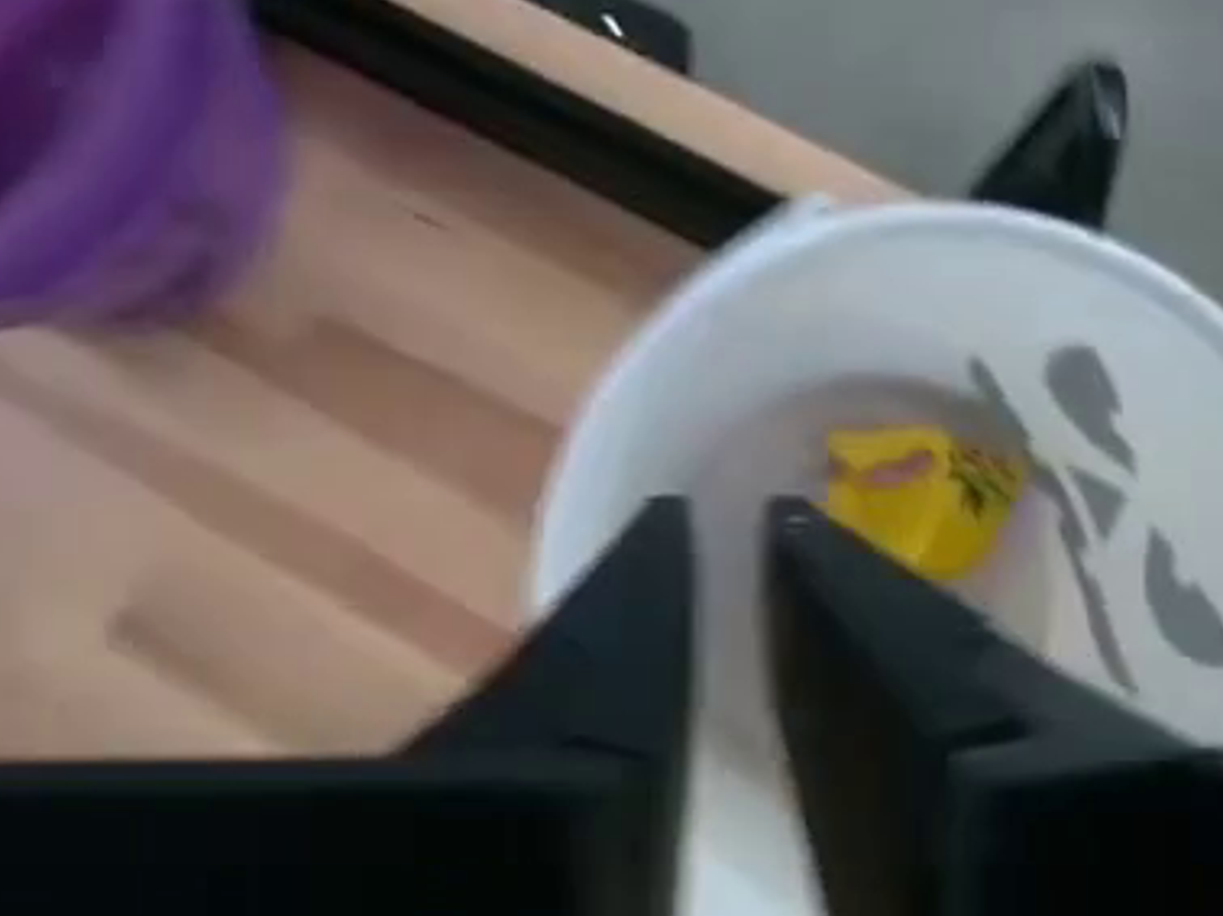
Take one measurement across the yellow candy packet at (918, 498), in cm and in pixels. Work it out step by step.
Real size ≈ 5.0 cm
Opposite edges: (833, 469), (1001, 527)
Apparent size = √((1001 - 833)² + (527 - 469)²) = 178 px
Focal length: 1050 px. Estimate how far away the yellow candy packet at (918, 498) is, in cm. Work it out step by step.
Depth = focal length · real size / apparent size = 1050 · 5.0 / 178 = 29.5 cm
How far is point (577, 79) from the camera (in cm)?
30.3
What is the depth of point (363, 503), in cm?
30.3
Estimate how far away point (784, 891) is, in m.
0.263
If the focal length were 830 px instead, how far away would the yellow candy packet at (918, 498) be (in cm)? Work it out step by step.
Depth = focal length · real size / apparent size = 830 · 5.0 / 178 = 23.3 cm
